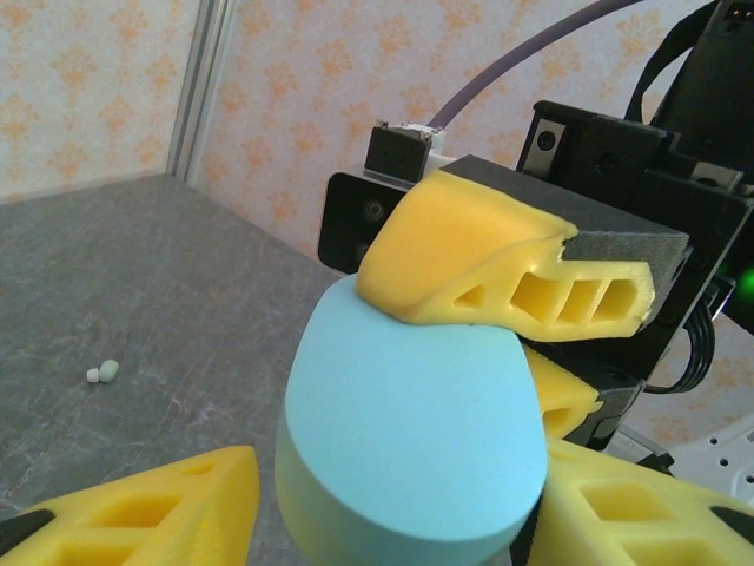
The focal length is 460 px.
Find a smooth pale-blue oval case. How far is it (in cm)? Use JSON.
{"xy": [412, 451], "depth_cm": 6.1}
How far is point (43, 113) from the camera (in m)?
0.56
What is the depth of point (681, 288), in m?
0.12
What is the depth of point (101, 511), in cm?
6.6
